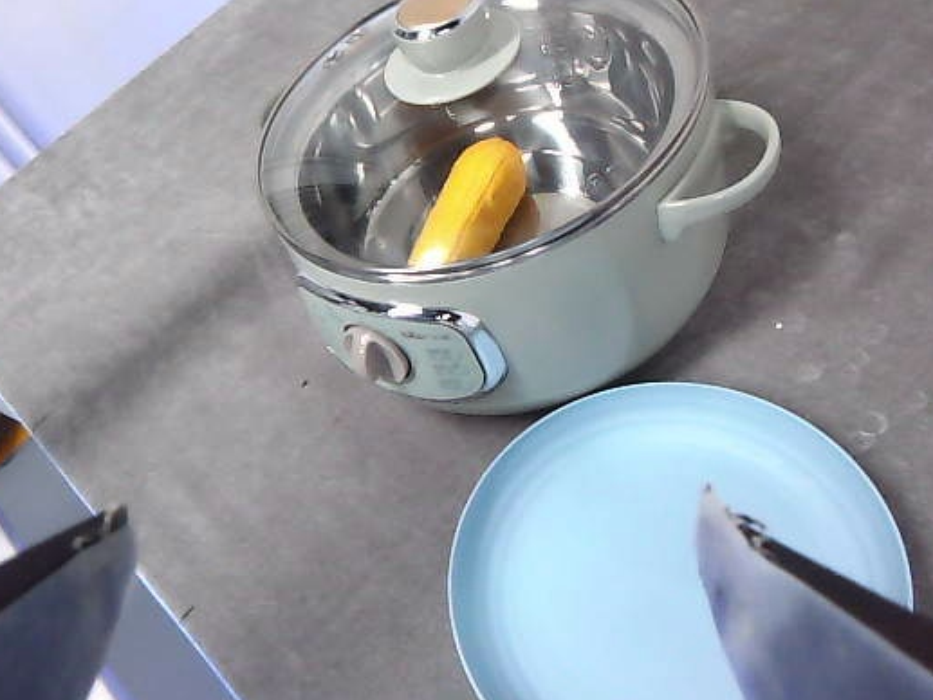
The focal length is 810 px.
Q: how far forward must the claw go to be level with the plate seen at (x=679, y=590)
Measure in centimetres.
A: 20.3cm.
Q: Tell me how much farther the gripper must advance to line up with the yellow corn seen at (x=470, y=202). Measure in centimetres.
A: 35.3cm.
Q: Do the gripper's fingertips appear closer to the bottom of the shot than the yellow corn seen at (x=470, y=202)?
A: Yes.
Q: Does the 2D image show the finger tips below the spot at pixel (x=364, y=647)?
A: No.
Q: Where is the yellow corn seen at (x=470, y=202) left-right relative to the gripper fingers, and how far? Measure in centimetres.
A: Right: 2.8cm.
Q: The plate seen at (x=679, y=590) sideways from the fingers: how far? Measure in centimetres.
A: Right: 12.1cm.
